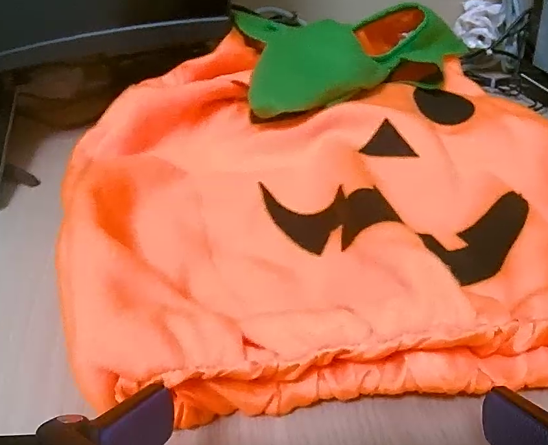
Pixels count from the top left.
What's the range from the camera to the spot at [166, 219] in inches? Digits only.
9.0

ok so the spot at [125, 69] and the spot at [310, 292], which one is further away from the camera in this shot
spot at [125, 69]

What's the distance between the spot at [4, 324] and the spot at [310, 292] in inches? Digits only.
6.7

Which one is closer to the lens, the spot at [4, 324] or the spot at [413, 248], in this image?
spot at [413, 248]

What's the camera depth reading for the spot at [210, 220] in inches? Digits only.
9.3

